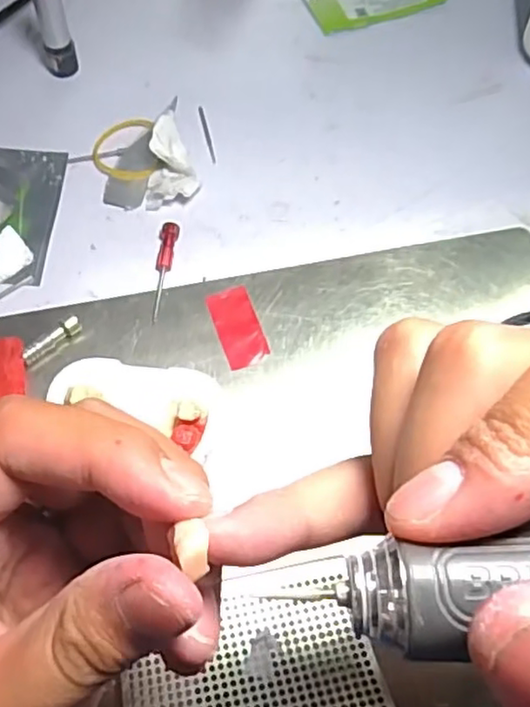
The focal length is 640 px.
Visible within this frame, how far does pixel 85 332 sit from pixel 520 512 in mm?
255

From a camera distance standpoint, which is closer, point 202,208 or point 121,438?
point 121,438

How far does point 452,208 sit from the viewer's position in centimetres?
37.1

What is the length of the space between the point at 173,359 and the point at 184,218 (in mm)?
88

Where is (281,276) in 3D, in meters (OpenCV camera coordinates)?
(0.008, -0.041, 0.342)

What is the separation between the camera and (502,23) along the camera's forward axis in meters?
0.433

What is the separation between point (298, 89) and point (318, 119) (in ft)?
0.091

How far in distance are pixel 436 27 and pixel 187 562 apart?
41.4 centimetres

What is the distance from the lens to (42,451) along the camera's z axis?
13.4 centimetres

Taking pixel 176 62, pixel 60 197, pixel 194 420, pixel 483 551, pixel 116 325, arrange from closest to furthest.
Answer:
1. pixel 483 551
2. pixel 194 420
3. pixel 116 325
4. pixel 60 197
5. pixel 176 62

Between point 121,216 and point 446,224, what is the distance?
18.1 cm

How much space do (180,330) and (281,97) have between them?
0.568ft

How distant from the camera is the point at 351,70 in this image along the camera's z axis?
40.9 cm

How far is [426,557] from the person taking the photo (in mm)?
104

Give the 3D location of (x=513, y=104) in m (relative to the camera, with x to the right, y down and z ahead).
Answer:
(0.150, -0.151, 0.407)

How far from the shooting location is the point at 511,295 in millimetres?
339

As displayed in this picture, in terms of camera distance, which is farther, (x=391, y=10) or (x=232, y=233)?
(x=391, y=10)

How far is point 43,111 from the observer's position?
0.385 metres

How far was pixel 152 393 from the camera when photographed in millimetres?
292

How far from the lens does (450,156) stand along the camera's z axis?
38.8 cm

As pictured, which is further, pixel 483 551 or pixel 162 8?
pixel 162 8

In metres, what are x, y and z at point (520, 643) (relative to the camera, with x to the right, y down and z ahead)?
(0.034, 0.038, 0.087)

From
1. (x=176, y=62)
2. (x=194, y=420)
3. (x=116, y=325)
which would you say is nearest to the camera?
(x=194, y=420)
